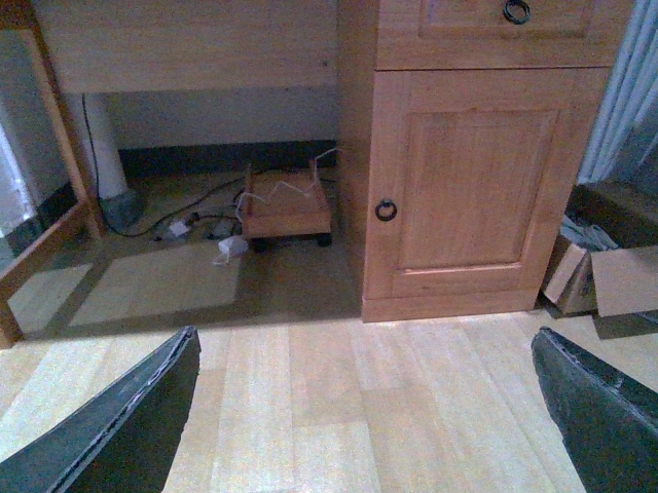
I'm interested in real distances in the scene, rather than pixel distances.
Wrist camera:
Going straight from the spot at (251,213) to the spot at (339,442) covers 771 mm.
The camera is separated from the spot at (115,166) by 1272 mm.
The camera's distance to the spot at (251,213) is greater than its distance to the spot at (429,233) by 432 mm.
Looking at the spot at (413,291) and the spot at (586,106), the camera sits closer to the spot at (586,106).
Relative to the camera, the spot at (189,289) sits at a depth of 1055 mm.
The spot at (339,442) lies at roughly 679 mm from the camera.
From the spot at (413,291) to the spot at (115,166) it is 996 mm.
